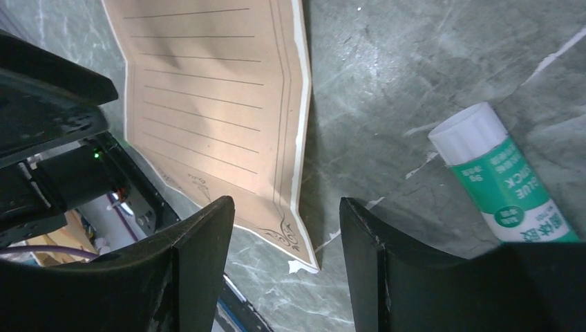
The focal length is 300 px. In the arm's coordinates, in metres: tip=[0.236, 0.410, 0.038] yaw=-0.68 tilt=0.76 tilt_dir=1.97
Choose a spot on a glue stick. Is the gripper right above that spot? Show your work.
Glue stick: pixel (470, 138)
Going straight down, the gripper lands at: (314, 182)
Gap right in the picture ≈ 0.068 m
Gap up in the picture ≈ 0.054 m
Picture right, in the arm's axes = (cos(yaw), sin(yaw)) = (cos(-0.68), sin(-0.68)) = (0.778, -0.629)
Picture up, in the arm's axes = (-sin(yaw), cos(yaw)) = (0.629, 0.778)
Move = gap right × picture right + gap up × picture up = 0.068 × (0.778, -0.629) + 0.054 × (0.629, 0.778) = (0.087, -0.001) m
Goal = tip + move = (0.236, 0.410) + (0.087, -0.001) = (0.323, 0.409) m
Distance to move = √(0.087² + (-0.001)²) = 0.087 m
Lined up (within 0.02 m)? 0.087 ≥ 0.02, so no
